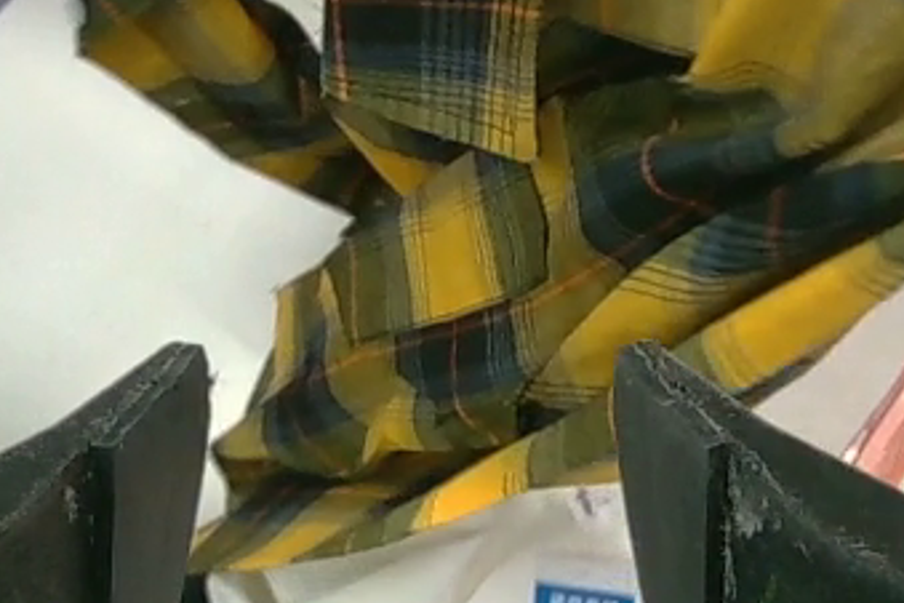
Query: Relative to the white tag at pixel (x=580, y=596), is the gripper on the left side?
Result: yes
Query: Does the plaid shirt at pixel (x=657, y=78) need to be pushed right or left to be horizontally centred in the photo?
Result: left
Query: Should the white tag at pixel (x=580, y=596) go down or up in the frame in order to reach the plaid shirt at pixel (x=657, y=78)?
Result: up
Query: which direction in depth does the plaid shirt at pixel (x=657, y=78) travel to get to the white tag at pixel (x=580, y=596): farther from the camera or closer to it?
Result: farther
